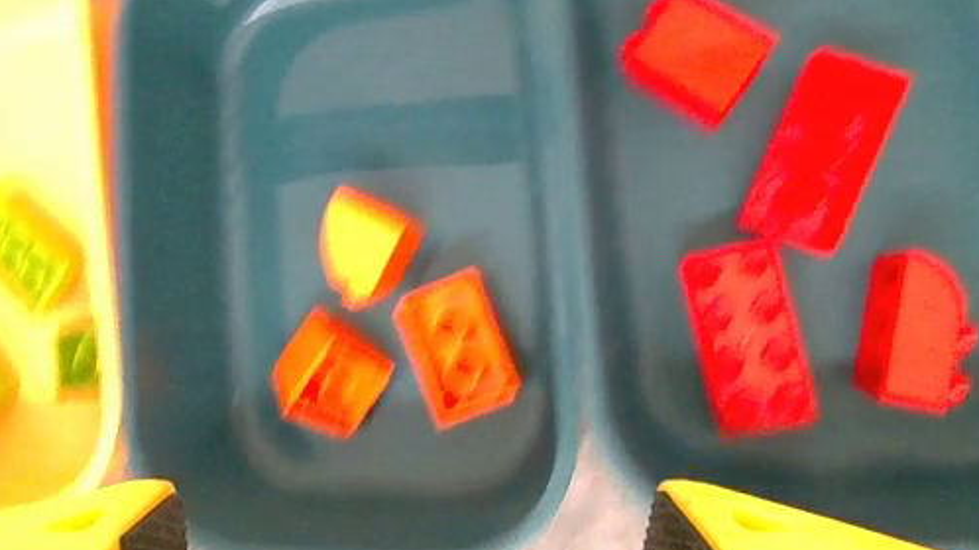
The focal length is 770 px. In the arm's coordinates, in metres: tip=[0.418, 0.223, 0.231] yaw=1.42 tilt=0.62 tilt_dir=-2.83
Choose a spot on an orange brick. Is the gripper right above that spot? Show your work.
Orange brick: at (447, 321)
Where the gripper would land: (563, 383)
Error right in the picture ≈ -0.048 m
Error up in the picture ≈ 0.018 m
Picture right, in the arm's axes = (cos(yaw), sin(yaw)) = (cos(1.42), sin(1.42)) = (0.150, 0.989)
Picture up, in the arm's axes = (-sin(yaw), cos(yaw)) = (-0.989, 0.150)
Move = error right · picture right + error up · picture up = -0.048 · (0.150, 0.989) + 0.018 · (-0.989, 0.150) = (-0.025, -0.045) m
Target = tip + move = (0.418, 0.223) + (-0.025, -0.045) = (0.393, 0.178) m
Length of the move = √((-0.025)² + (-0.045)²) = 0.051 m
Lined up (within 0.02 m)? 0.051 ≥ 0.02, so no
